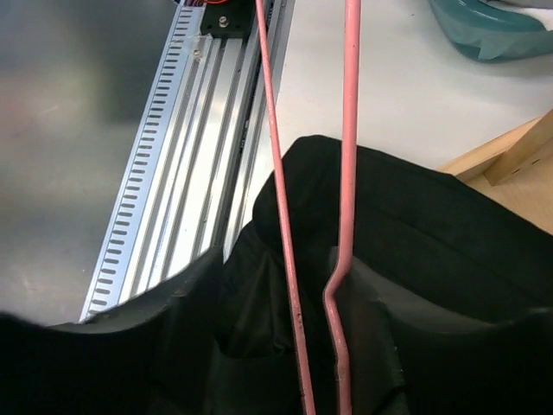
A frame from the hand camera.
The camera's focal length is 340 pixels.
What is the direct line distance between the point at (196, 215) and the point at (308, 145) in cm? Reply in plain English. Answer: The point at (196, 215) and the point at (308, 145) sit about 14.8 cm from each other.
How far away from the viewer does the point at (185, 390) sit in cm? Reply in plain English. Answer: From where the picture was taken, the point at (185, 390) is about 9.4 cm away.
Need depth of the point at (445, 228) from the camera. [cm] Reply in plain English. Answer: The point at (445, 228) has a depth from the camera of 28.0 cm.
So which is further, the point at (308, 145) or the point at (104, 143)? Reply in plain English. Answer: In this photo, of the point at (308, 145) and the point at (104, 143), the more distant one is the point at (104, 143).
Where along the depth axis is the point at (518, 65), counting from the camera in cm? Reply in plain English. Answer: Along the camera's viewing axis, the point at (518, 65) is 38.0 cm out.
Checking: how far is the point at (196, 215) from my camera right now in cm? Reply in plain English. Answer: The distance between the camera and the point at (196, 215) comes out to 38.1 cm.
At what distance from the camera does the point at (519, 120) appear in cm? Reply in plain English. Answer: The camera sees the point at (519, 120) at a depth of 36.0 cm.
